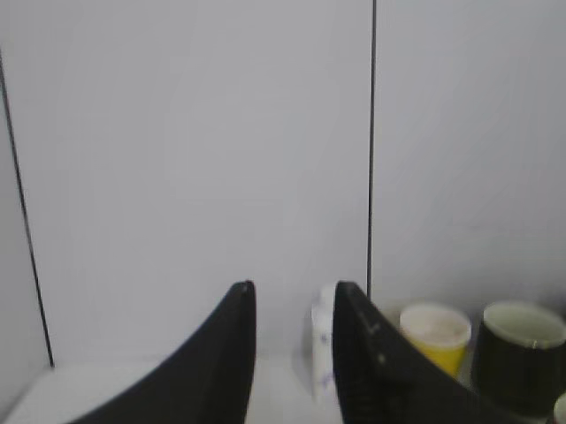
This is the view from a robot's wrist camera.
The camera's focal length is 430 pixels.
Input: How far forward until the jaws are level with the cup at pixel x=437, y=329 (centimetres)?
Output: 30.3
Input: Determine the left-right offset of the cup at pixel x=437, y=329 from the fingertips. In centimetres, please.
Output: right: 16.7
